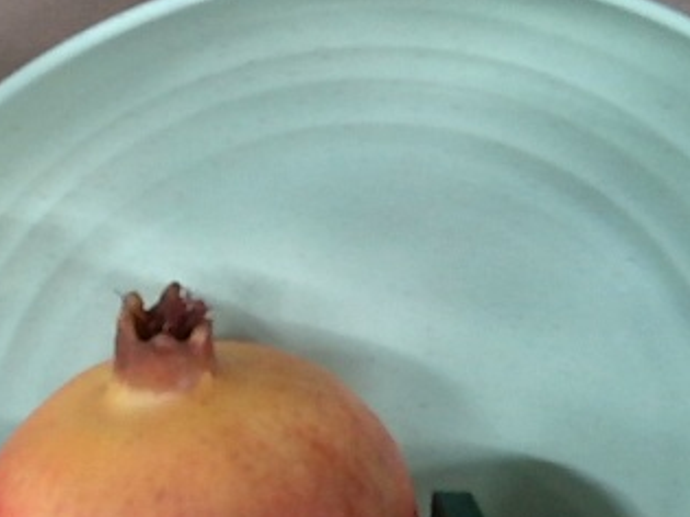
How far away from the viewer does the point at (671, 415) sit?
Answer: The depth at the point at (671, 415) is 19.0 centimeters.
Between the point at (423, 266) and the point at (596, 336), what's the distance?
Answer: The point at (423, 266) and the point at (596, 336) are 4.0 centimeters apart.
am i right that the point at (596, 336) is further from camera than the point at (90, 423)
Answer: yes
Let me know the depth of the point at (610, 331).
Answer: The point at (610, 331) has a depth from the camera of 18.3 centimeters.
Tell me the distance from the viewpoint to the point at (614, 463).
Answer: Along the camera's viewing axis, the point at (614, 463) is 19.2 centimeters out.
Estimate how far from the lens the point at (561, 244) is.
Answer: The range from the camera to the point at (561, 244) is 17.6 centimeters.
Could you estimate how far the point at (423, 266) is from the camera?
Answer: Seen from the camera, the point at (423, 266) lies at a depth of 17.4 centimeters.
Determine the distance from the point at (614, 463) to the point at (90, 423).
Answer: Measured point to point, the point at (614, 463) and the point at (90, 423) are 11.7 centimeters apart.
